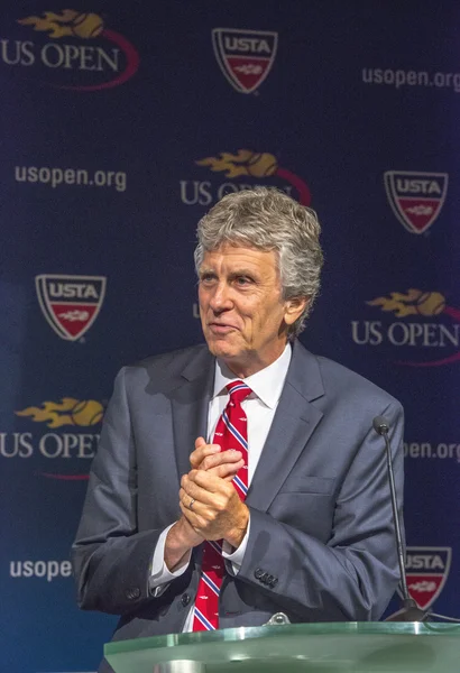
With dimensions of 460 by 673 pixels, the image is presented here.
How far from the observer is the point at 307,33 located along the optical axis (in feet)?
27.6

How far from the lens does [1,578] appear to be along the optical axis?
7590 millimetres

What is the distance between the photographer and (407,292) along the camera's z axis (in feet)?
27.5

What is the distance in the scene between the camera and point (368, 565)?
5559 mm

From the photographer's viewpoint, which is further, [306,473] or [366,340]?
[366,340]

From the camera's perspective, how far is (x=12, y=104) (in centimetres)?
793

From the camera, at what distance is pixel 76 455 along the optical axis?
784cm

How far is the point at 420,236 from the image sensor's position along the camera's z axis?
8.45 metres

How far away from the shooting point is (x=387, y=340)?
8320mm

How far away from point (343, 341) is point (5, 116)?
1.36 m

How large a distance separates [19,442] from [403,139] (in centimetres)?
179

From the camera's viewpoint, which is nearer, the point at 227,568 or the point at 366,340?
the point at 227,568

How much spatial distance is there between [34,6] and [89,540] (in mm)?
2793

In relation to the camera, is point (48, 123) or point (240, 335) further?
point (48, 123)

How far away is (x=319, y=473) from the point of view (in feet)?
18.6

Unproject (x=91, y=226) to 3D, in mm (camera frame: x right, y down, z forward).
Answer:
(-444, -354, 7945)

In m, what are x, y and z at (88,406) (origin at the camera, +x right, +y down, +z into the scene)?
(-0.45, 0.22, 7.85)

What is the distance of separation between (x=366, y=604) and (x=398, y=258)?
3.03 metres

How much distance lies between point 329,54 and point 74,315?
52.5 inches

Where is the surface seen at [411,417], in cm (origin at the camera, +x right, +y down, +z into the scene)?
(61, 27, 827)

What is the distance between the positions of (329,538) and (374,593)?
0.73ft
